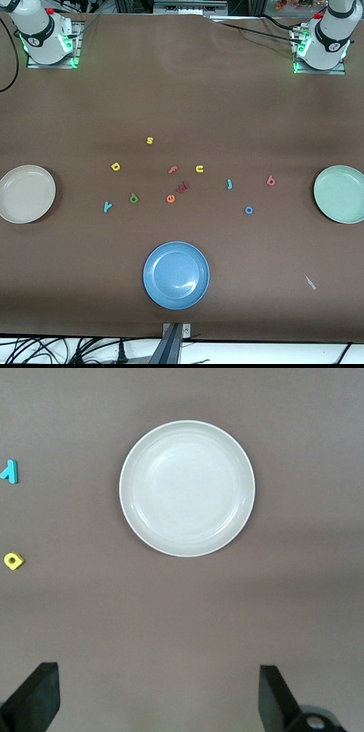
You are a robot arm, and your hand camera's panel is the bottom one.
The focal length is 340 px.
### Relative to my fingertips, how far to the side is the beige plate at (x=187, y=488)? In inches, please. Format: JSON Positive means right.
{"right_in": 0.7}

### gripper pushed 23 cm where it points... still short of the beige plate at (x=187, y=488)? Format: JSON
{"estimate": true}

